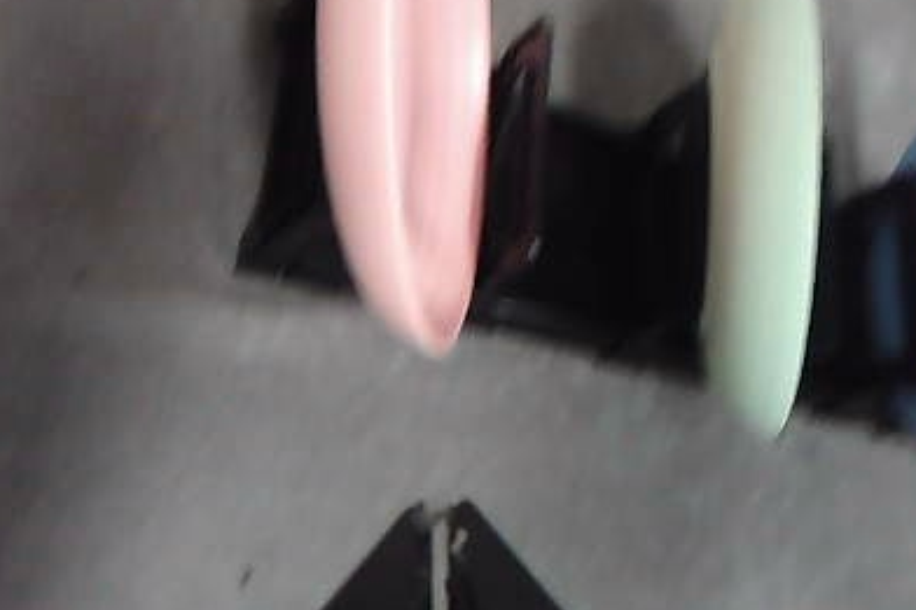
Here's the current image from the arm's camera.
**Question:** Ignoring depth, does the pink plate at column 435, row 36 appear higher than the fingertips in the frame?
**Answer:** yes

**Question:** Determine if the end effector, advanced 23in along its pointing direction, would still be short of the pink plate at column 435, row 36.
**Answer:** no

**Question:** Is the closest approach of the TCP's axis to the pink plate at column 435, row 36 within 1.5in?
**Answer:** yes

